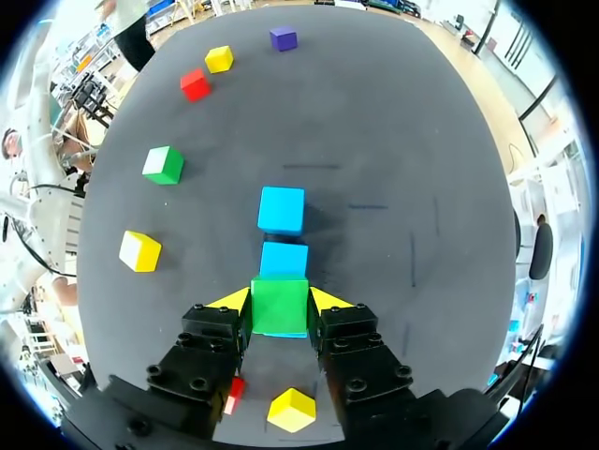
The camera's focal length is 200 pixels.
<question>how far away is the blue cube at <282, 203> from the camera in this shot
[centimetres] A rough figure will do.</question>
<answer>About 14 centimetres.</answer>
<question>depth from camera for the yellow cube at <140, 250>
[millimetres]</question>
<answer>I'd estimate 142 millimetres.</answer>
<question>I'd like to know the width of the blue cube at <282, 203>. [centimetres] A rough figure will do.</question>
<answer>3 centimetres or so.</answer>
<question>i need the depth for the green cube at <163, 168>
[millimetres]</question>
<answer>About 156 millimetres.</answer>
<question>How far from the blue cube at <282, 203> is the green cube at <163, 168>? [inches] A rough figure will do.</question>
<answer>About 5 inches apart.</answer>
